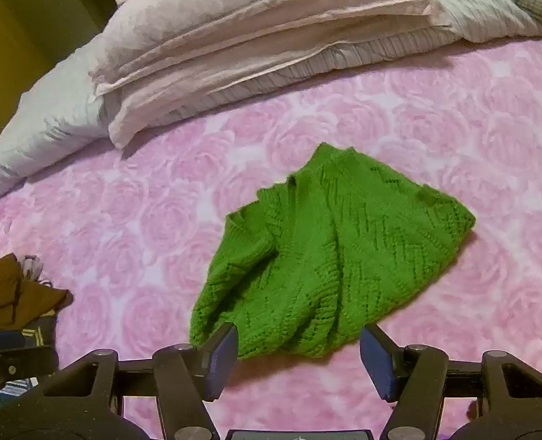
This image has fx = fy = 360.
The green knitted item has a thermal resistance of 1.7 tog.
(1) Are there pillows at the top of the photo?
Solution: Yes, there are.
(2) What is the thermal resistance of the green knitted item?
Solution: The green knitted item's thermal resistance is 1.7 tog.
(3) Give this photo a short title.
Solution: Green knitwear on a floral bed
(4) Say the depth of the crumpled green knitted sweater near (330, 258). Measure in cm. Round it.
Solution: 46 cm
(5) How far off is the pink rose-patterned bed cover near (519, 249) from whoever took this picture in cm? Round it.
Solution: 41 cm
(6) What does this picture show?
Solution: A crumpled green knitted garment lies on a pink rose-patterned bed cover, with pillows stacked behind it and black gripper fingers in the foreground.
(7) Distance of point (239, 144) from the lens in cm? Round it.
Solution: 68 cm
